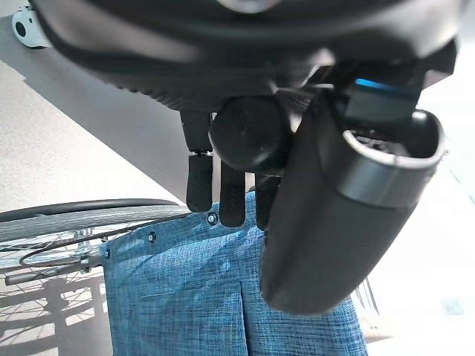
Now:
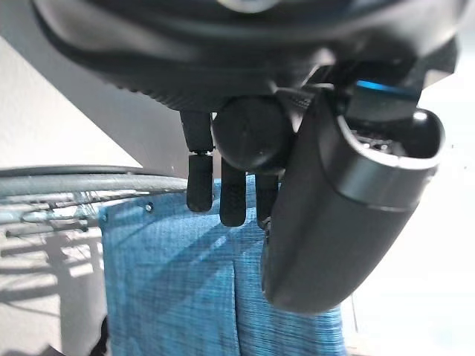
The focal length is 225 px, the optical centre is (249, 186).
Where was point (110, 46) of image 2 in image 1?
on the gripper
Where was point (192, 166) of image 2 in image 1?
on the gripper
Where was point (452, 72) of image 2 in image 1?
on the gripper
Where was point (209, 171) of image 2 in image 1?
on the gripper
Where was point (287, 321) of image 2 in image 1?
hidden
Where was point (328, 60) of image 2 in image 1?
on the gripper
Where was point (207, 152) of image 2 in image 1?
on the gripper
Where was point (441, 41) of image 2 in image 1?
on the gripper
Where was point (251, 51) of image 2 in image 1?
on the gripper
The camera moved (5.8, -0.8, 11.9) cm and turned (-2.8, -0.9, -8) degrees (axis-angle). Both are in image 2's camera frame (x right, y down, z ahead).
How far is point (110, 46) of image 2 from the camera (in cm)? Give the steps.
In image 1: it moves with the camera, so can't triangulate
Depth ≈ 4.5 cm
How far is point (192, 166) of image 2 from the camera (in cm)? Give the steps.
In image 1: it moves with the camera, so can't triangulate
Depth ≈ 13.6 cm
